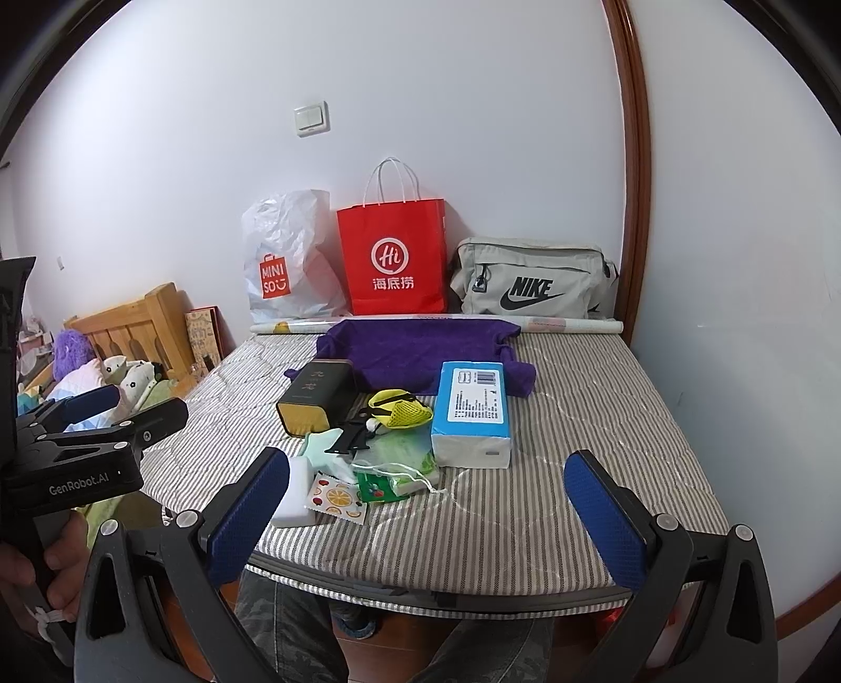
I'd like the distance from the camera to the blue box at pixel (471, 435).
Close to 34 centimeters.
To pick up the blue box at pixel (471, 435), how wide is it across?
Around 9 centimeters, I'd say.
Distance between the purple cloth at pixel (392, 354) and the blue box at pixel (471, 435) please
My estimate is 31 centimeters.
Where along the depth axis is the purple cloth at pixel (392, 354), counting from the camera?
About 62 centimeters.
